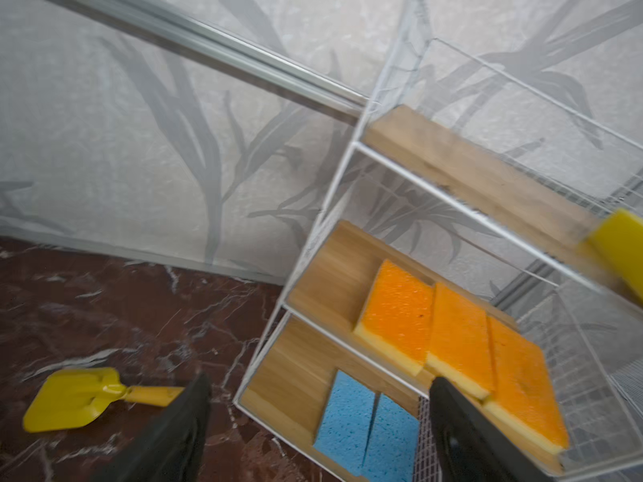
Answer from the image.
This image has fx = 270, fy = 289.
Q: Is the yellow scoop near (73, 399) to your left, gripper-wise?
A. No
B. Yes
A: B
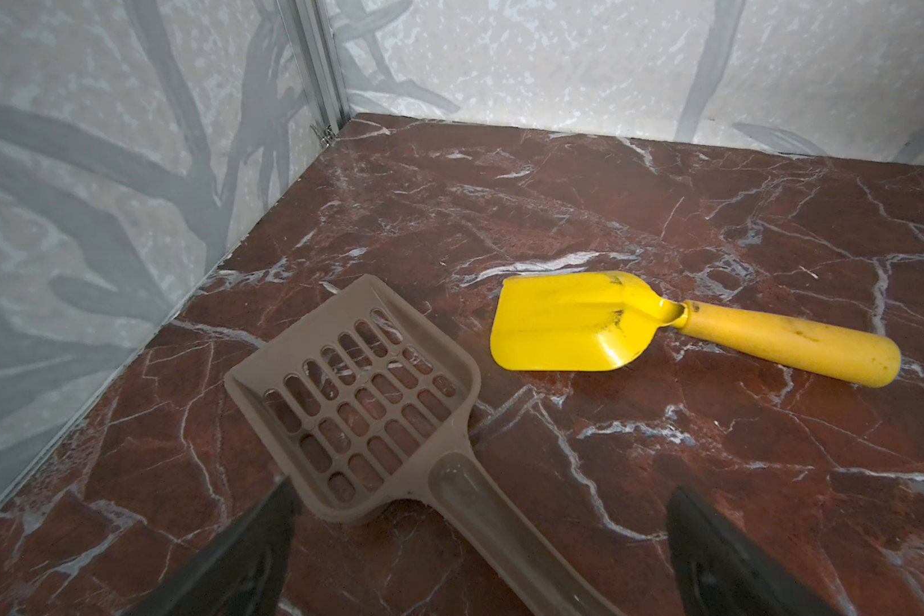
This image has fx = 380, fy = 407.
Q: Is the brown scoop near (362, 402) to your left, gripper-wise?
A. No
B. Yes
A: B
